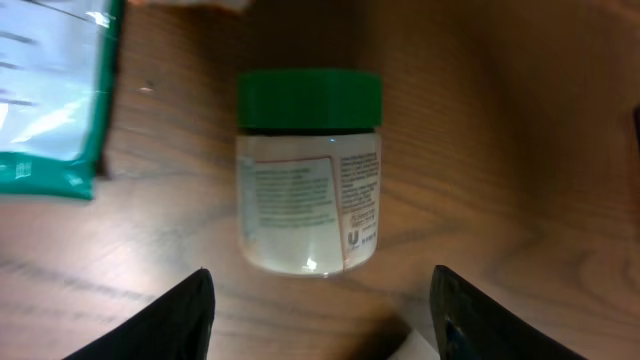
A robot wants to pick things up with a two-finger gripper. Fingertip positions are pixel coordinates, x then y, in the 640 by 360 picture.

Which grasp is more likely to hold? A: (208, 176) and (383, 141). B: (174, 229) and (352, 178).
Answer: A

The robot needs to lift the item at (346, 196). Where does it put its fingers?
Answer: [[208, 171], [383, 160]]

